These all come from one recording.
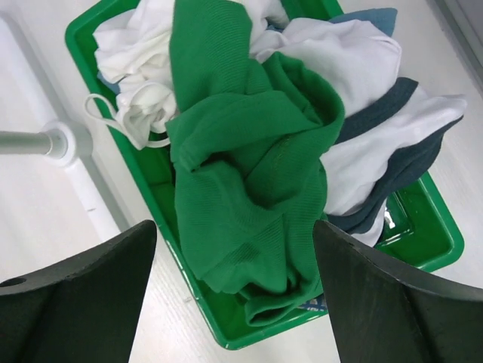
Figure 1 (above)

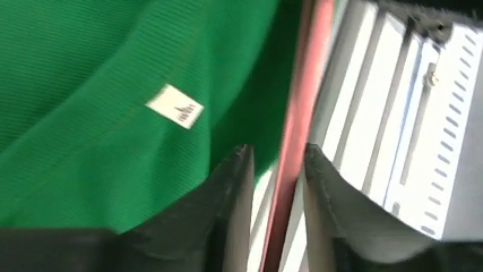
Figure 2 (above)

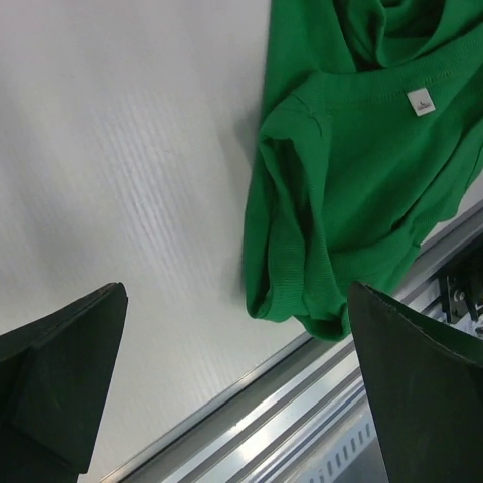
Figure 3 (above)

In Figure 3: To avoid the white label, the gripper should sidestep left.
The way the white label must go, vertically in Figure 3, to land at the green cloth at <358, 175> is down.
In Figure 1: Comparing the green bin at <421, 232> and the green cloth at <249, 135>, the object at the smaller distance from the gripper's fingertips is the green cloth.
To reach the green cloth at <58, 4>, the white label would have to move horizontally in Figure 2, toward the left.
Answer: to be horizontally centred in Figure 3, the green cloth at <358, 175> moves left.
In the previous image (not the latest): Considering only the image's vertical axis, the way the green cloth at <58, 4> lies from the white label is up.
